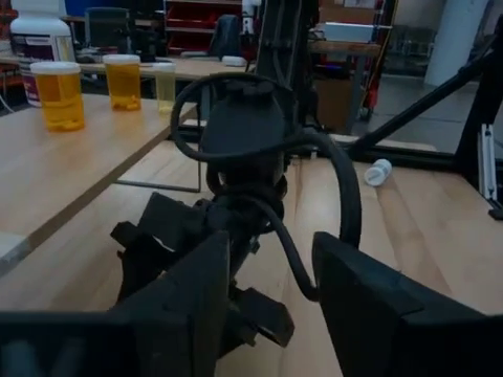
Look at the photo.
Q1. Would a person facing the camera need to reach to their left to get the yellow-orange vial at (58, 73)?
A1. no

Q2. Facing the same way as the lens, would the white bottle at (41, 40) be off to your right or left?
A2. left

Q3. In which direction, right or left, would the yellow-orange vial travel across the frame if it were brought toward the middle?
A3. right

